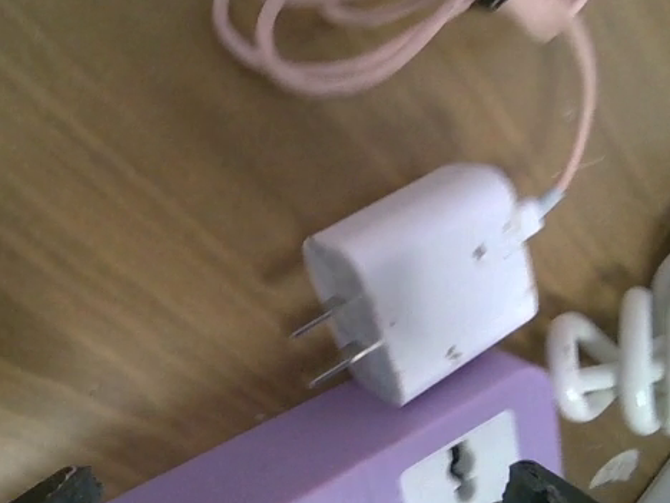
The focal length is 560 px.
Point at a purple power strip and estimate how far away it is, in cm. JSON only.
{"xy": [331, 457], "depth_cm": 12.1}
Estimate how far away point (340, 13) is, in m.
0.12
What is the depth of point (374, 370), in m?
0.13
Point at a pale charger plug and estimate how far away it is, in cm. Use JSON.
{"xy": [423, 277], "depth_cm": 11.8}
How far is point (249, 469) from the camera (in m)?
0.12
